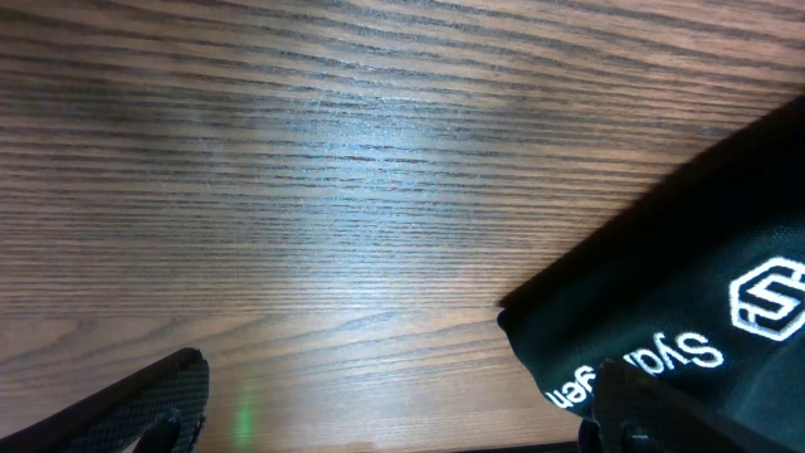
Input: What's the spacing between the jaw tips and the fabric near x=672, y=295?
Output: 3.6 inches.
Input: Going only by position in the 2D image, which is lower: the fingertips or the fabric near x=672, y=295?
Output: The fingertips.
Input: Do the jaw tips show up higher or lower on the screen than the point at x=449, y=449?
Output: Higher.
